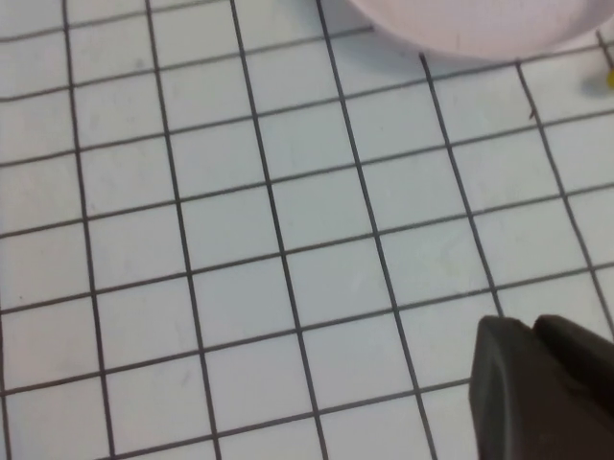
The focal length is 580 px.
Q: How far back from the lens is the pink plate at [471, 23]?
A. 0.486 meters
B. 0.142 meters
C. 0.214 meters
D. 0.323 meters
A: D
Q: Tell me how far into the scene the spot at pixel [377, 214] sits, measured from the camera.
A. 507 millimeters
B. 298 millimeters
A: B
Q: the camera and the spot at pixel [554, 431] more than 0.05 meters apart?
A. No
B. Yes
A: B
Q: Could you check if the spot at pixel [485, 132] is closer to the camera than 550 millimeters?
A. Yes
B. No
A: A
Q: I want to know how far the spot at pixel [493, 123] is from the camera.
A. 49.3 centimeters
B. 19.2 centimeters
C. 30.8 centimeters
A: C
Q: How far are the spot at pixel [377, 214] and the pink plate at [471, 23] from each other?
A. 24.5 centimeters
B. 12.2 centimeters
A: B
